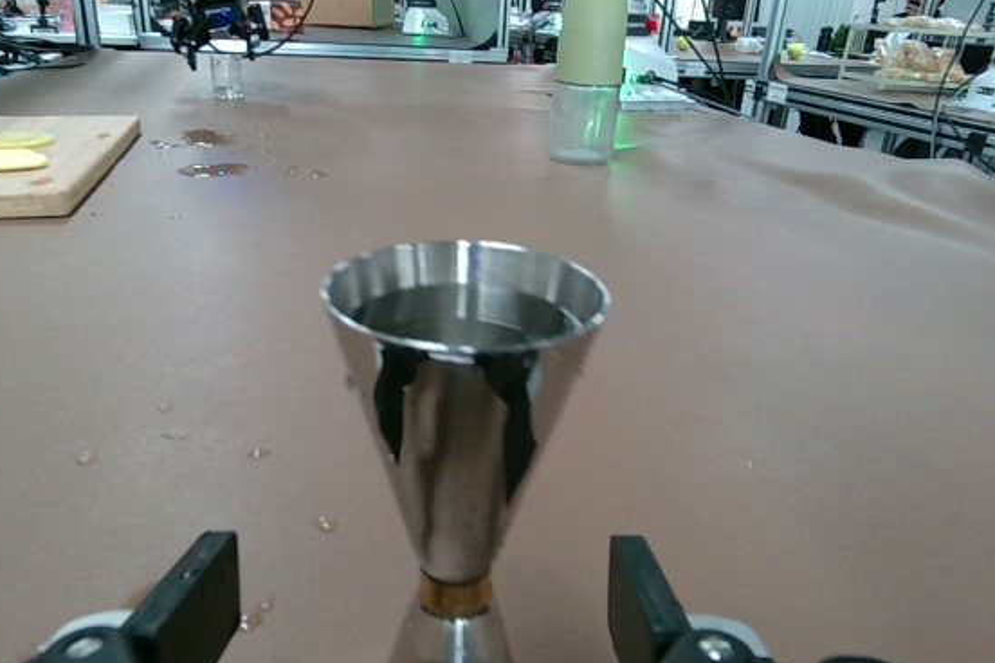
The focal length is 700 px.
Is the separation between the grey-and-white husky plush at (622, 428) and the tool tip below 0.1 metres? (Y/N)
Grey-and-white husky plush not visible.
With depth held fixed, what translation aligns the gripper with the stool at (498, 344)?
Not in frame.
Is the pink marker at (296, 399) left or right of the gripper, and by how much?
Not visible.
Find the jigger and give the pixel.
(464, 445)
